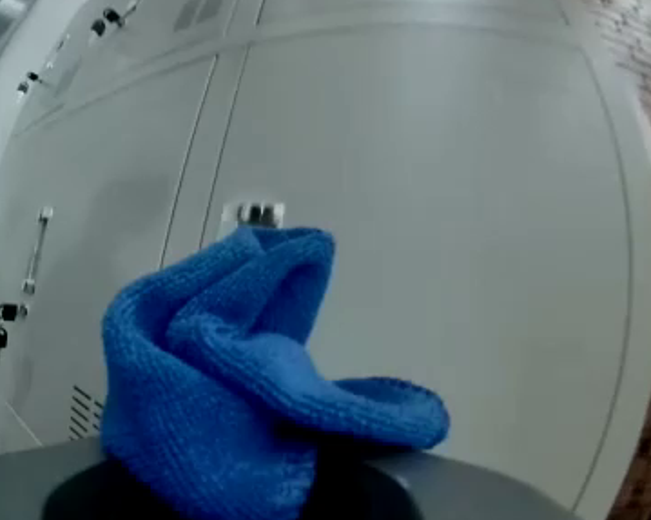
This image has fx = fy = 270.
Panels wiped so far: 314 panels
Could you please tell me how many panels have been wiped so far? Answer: So far, 314 panels have been wiped.
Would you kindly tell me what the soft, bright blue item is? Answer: It is a crumpled piece of cloth.
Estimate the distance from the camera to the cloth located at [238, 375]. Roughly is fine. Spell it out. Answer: Five centimetres
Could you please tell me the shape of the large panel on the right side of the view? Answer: It is roughly rectangular, with edges that look curved in this wide-angle view.
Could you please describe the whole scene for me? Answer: A crumpled blue cloth is at the bottom of the view, in front of pale grey panels that look like cabinet or locker doors. The panels have small metal and black fittings, a handle on the left and some dark vent slots. Patches of a reddish-brown surface show at the right edge.
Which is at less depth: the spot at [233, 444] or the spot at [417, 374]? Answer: The spot at [233, 444]
